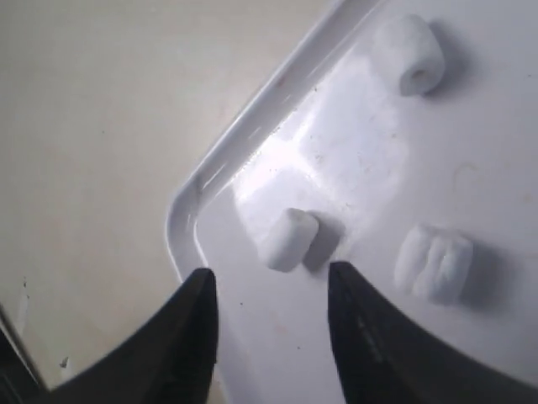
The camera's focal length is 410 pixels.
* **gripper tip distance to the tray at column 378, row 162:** 83 mm.
